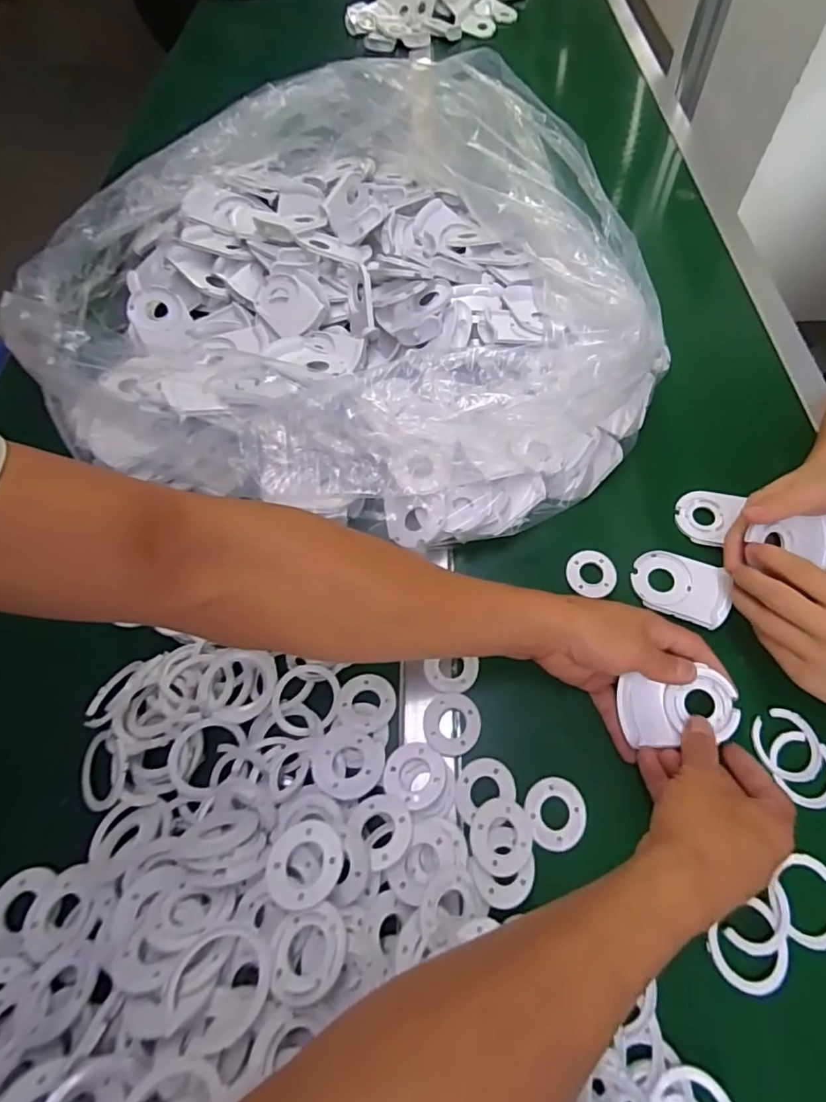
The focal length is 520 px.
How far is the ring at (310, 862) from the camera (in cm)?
31.9
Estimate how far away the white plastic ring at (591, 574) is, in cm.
47.5
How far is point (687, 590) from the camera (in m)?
0.46
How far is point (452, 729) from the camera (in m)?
0.40
